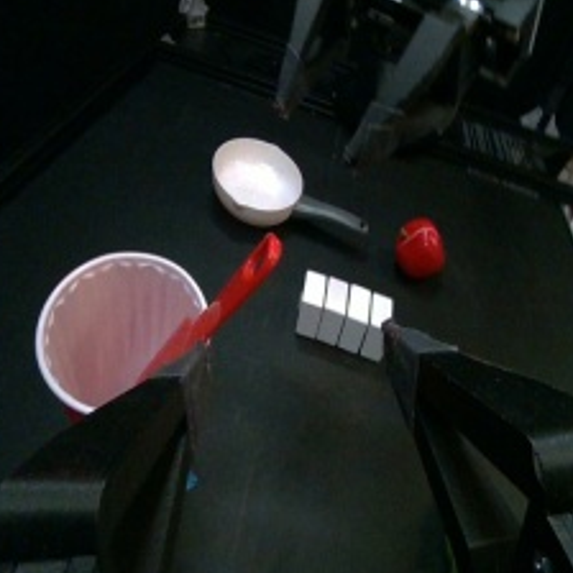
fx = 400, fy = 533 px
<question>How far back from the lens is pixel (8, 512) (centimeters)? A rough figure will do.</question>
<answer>7 centimeters</answer>
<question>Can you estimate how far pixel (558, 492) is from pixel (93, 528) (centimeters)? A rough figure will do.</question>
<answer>8 centimeters</answer>
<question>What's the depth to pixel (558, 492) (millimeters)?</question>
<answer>71 millimeters</answer>
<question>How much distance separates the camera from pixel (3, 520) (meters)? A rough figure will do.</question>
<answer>0.07 meters</answer>
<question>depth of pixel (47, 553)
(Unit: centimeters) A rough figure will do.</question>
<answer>7 centimeters</answer>
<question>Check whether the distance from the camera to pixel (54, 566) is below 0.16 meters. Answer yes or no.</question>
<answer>Yes</answer>
